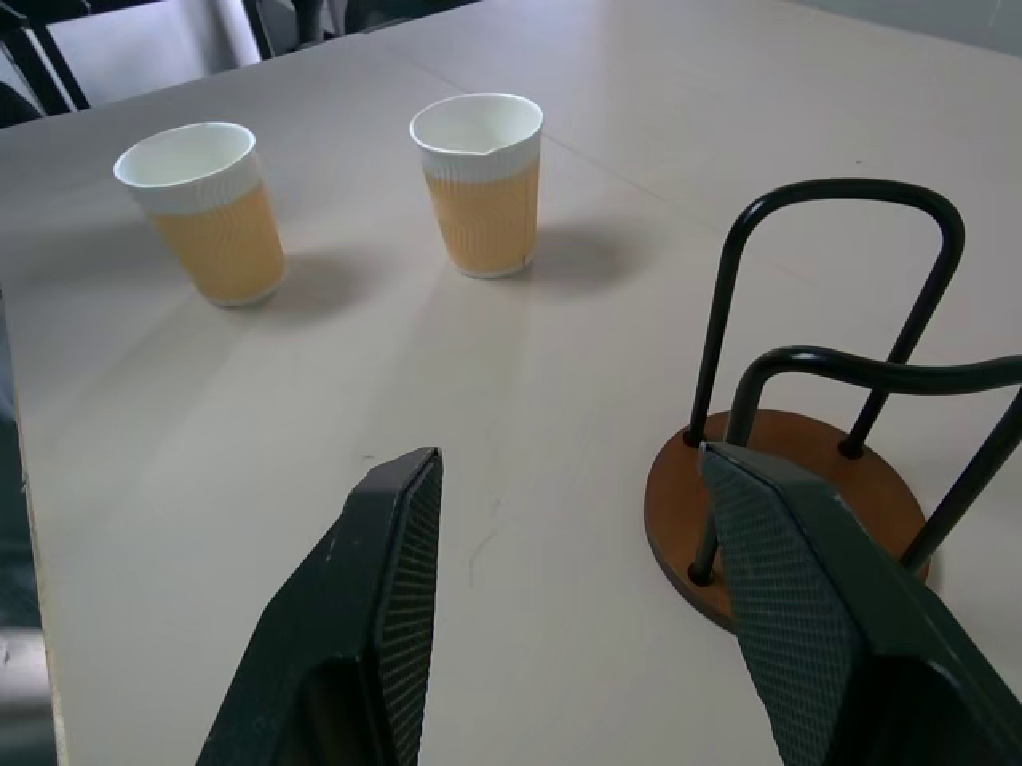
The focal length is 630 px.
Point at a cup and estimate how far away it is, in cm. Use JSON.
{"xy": [476, 139], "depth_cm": 36.0}
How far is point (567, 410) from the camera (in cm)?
28.9
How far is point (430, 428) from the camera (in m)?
0.291
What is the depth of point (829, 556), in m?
0.068
